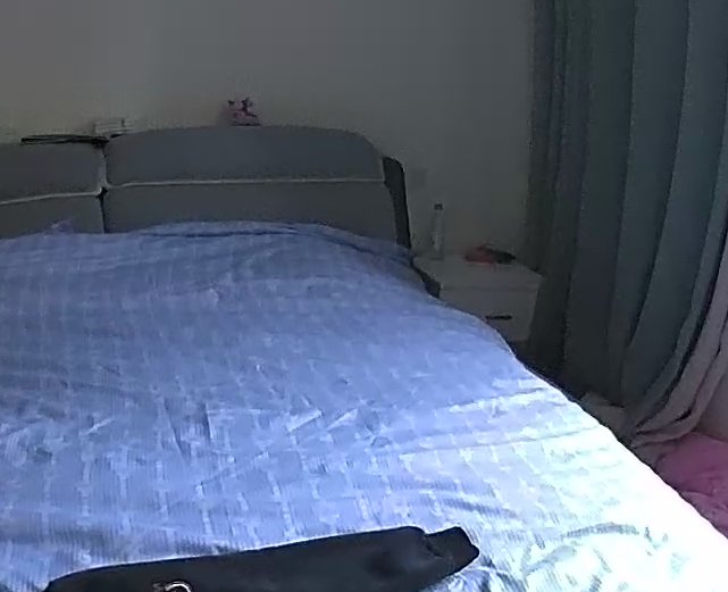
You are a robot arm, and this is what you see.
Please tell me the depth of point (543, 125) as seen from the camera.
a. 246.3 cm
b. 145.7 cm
a
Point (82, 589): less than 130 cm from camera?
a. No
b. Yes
b
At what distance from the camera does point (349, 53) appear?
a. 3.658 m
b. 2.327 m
b
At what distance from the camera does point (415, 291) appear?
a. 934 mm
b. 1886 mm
b
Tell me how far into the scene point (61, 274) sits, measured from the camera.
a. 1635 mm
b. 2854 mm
a
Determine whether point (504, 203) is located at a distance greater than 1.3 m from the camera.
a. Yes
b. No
a
